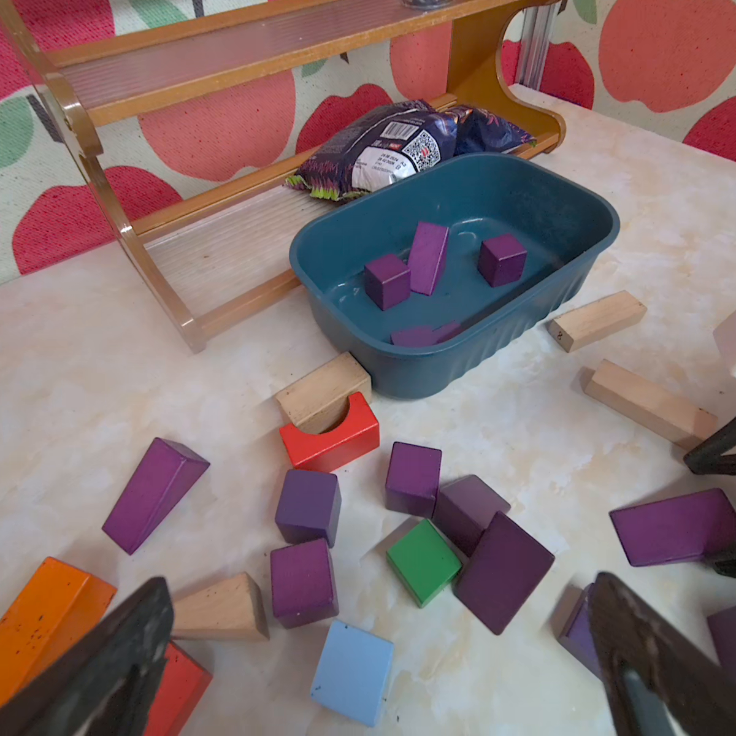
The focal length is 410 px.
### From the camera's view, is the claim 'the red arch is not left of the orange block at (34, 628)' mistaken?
no

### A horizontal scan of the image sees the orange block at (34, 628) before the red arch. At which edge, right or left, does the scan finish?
right

